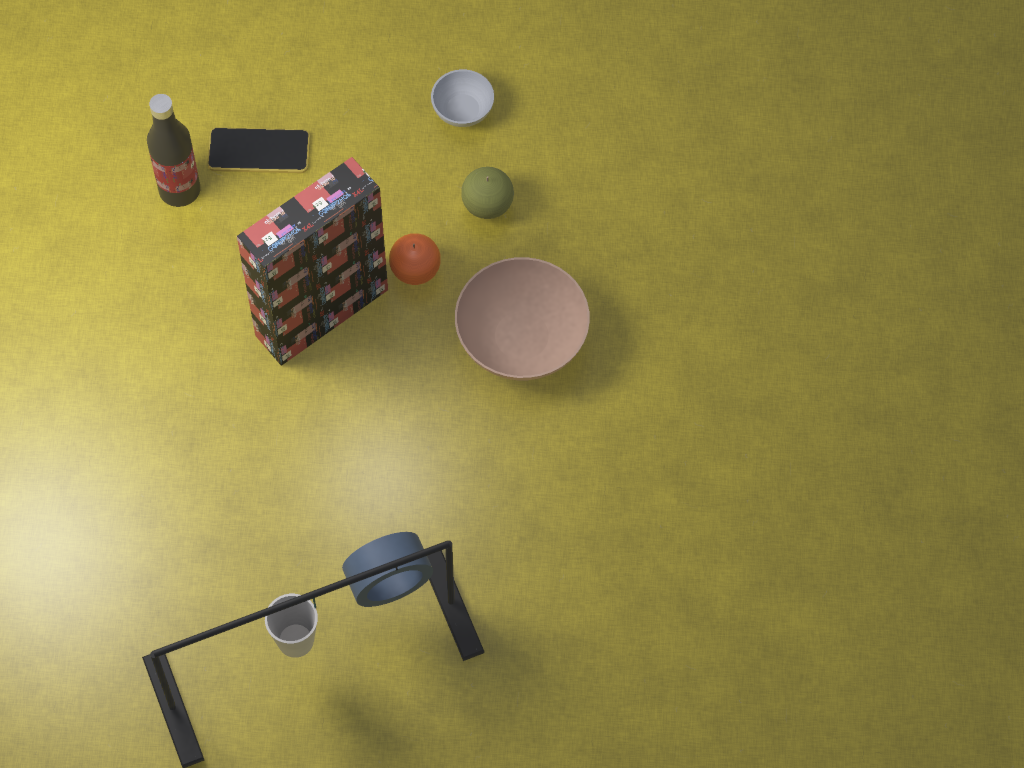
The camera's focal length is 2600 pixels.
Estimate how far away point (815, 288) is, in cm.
364.1
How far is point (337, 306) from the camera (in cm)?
356.2
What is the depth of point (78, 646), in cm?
341.0
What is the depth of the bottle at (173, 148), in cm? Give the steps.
Physical size ≈ 5.7 cm
Endpoints: (150, 154), (191, 145)
Size in pixels = √((191 - 150)² + (154 - 145)²) = 42 px
Depth = focal length × physical size / size in pixels = 2600 × 5.7 / 42 = 352.9 cm
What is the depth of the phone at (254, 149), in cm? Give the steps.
Physical size ≈ 14.2 cm
Endpoints: (209, 149), (308, 151)
Size in pixels = √((308 - 209)² + (151 - 149)²) = 99 px
Depth = focal length × physical size / size in pixels = 2600 × 14.2 / 99 = 372.9 cm
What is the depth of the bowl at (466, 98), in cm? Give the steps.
Physical size ≈ 8.9 cm
Endpoints: (431, 98), (493, 98)
Size in pixels = 493 - 431 = 62 px
Depth = focal length × physical size / size in pixels = 2600 × 8.9 / 62 = 373.2 cm
